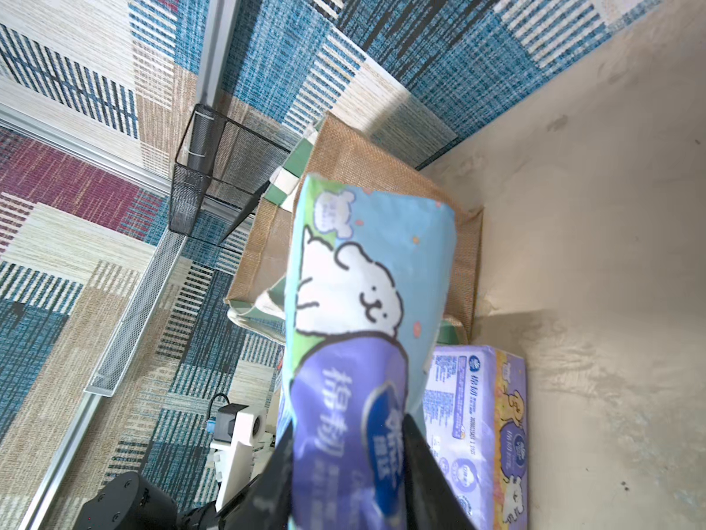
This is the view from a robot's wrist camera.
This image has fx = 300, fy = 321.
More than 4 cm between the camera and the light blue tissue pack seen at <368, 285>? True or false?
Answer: True
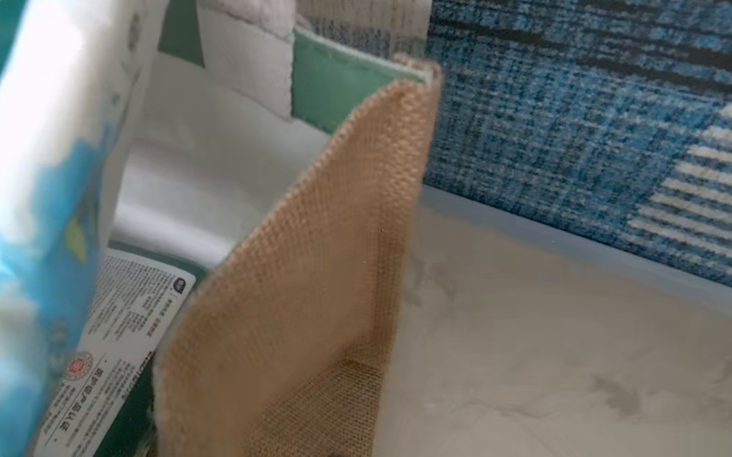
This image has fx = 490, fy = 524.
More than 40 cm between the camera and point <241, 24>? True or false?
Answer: False
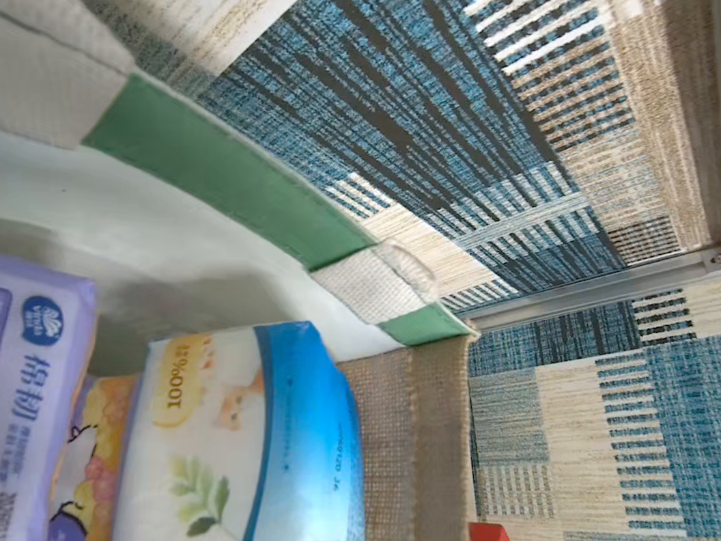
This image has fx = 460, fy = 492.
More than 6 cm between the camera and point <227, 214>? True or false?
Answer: True
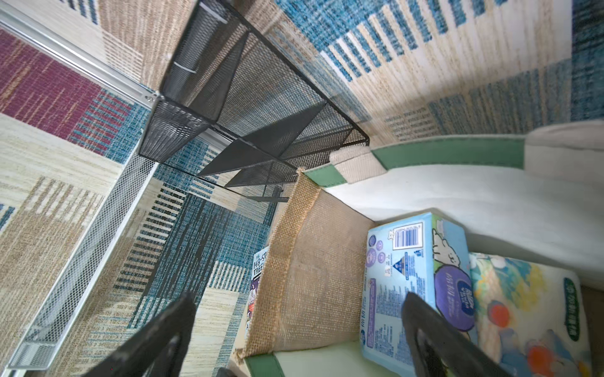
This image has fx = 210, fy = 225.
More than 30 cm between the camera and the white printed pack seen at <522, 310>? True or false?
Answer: False
